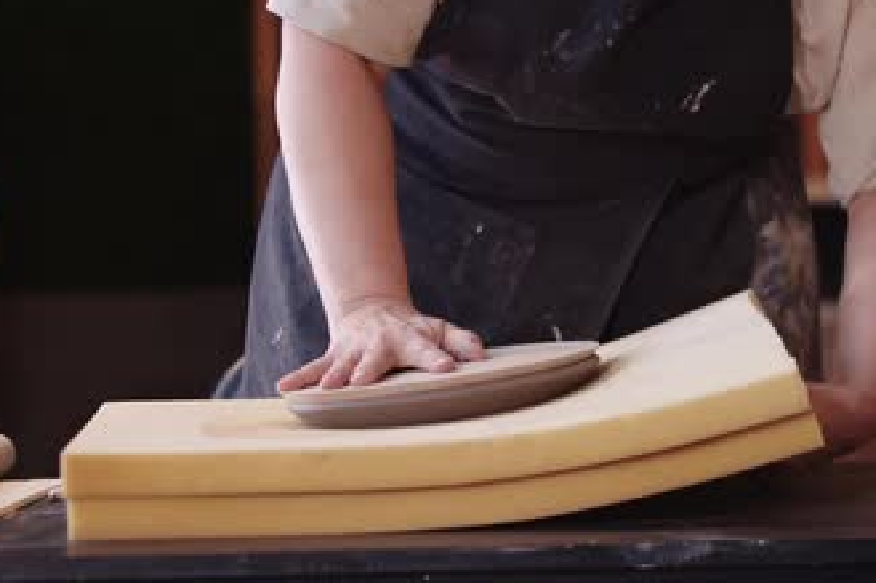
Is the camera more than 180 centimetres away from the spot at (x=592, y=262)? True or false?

True.

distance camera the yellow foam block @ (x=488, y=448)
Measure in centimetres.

244.6 centimetres, roughly.

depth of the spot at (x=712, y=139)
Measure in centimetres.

Looks like 346.6 centimetres.

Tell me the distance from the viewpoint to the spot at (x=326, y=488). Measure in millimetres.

2441 millimetres, roughly.

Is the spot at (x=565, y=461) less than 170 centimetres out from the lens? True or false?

False.

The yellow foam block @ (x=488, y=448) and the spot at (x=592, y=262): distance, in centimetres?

Roughly 102.8 centimetres in a straight line.

